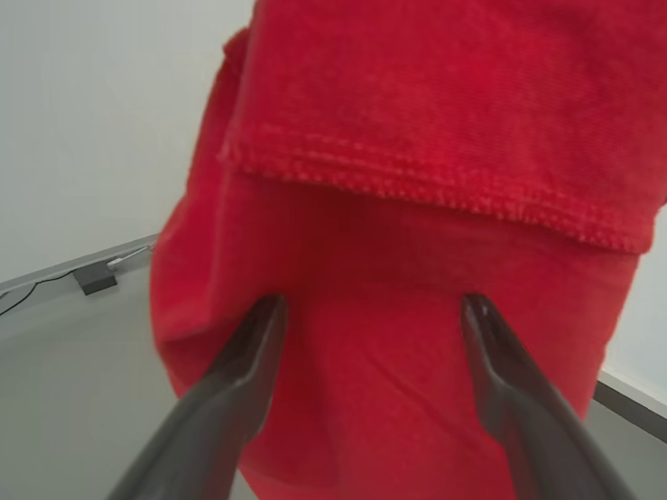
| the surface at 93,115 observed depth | 29 in |
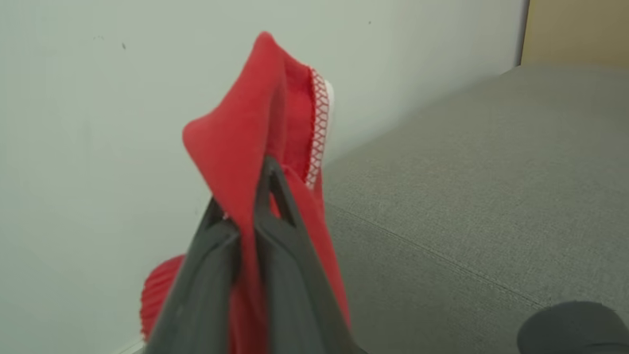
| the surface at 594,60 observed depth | 49 in |
